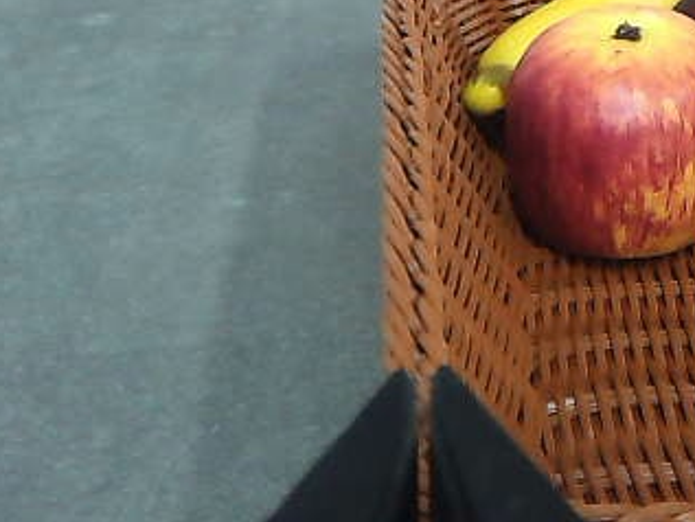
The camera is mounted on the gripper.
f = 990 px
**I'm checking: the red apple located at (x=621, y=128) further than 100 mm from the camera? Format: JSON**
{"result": true}

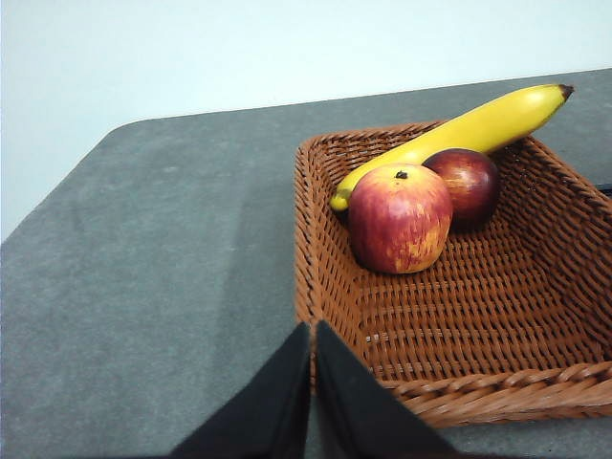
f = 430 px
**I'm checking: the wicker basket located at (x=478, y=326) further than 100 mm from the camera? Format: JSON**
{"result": true}

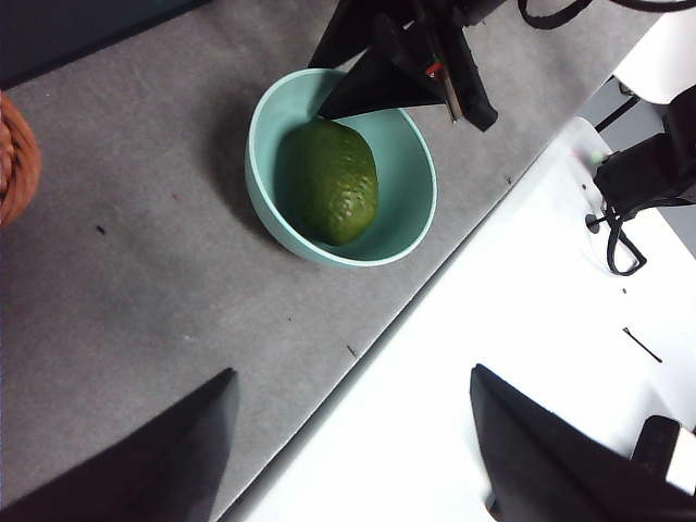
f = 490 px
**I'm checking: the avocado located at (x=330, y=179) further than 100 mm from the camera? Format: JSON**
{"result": true}

